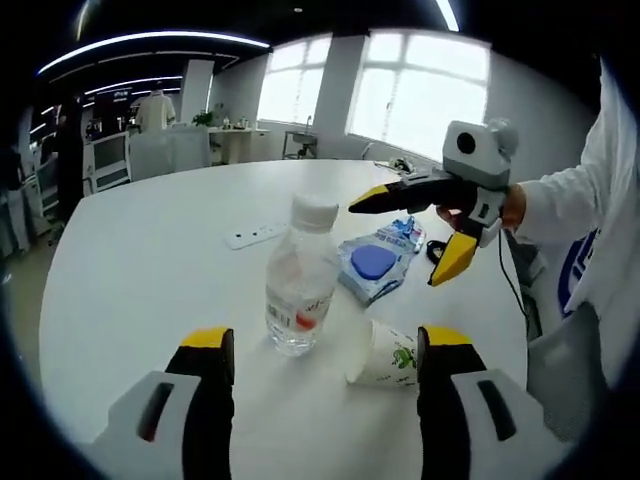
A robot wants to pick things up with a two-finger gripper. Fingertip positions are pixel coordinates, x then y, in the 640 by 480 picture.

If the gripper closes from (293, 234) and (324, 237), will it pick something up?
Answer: No

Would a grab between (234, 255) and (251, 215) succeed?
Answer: No

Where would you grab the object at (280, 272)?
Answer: [[275, 227], [341, 255]]

